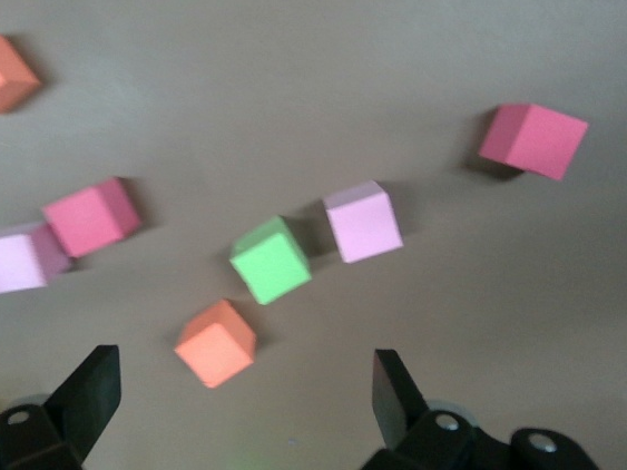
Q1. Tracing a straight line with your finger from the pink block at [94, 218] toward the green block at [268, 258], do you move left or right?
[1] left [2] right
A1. 2

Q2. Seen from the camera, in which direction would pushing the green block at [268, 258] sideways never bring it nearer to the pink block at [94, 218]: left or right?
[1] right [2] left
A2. 1

